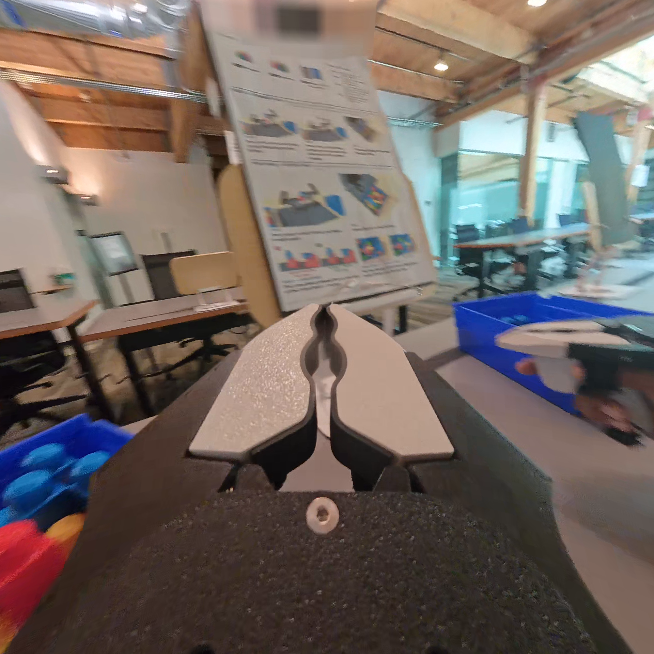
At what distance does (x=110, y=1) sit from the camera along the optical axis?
1.96 meters

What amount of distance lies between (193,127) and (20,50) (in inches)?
72.38

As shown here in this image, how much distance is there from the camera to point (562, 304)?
0.57 metres

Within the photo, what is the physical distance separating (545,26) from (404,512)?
6.24 metres

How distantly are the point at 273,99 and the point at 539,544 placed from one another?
1.707 ft

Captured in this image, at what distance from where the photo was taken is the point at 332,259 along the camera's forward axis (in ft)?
1.32

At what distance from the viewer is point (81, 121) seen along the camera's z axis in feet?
14.46

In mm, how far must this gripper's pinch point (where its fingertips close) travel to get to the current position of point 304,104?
431

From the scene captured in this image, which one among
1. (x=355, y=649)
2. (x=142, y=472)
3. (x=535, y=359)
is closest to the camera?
(x=355, y=649)

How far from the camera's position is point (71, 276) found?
3.38 metres

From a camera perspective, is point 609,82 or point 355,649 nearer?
point 355,649

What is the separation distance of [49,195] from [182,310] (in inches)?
142.16

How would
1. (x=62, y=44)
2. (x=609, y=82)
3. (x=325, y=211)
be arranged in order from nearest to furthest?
(x=325, y=211)
(x=62, y=44)
(x=609, y=82)

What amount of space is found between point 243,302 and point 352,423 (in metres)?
1.66

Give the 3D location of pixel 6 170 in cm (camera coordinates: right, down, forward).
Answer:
(-353.3, -172.0, 302.3)

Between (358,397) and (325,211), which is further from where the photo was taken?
(325,211)

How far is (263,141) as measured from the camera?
0.38m

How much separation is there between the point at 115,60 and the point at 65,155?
2.52m

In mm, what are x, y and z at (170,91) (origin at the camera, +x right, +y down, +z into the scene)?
(-1885, -2827, 3298)

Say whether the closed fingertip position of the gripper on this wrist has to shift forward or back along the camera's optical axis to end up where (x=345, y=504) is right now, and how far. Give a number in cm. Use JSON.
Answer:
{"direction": "back", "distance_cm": 9.3}

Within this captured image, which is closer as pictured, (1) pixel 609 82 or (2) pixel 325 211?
(2) pixel 325 211

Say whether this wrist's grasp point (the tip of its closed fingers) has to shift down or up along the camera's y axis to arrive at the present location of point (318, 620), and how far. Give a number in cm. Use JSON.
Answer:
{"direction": "down", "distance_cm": 5.0}

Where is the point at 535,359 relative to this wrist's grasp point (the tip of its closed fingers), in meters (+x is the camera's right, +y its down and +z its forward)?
(0.209, 0.042, 0.130)

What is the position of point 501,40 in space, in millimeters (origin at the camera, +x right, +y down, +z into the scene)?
(2279, -3745, 3589)

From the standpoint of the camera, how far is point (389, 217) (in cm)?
45.7

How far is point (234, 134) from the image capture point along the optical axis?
0.37 meters

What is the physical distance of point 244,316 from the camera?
170.3 centimetres
